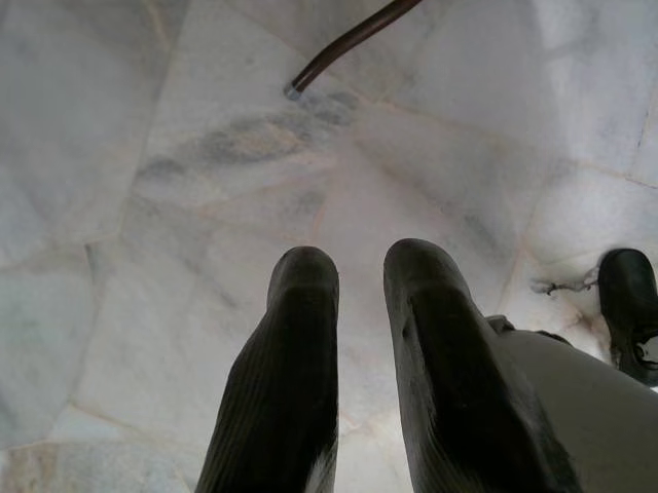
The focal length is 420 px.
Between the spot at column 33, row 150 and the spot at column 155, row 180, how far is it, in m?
0.285 meters.

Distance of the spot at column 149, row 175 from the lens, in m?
0.706 meters.

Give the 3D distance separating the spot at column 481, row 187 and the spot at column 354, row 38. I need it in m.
0.293 meters.

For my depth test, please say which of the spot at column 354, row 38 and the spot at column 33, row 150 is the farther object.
The spot at column 33, row 150.

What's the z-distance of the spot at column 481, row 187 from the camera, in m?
0.626 meters.

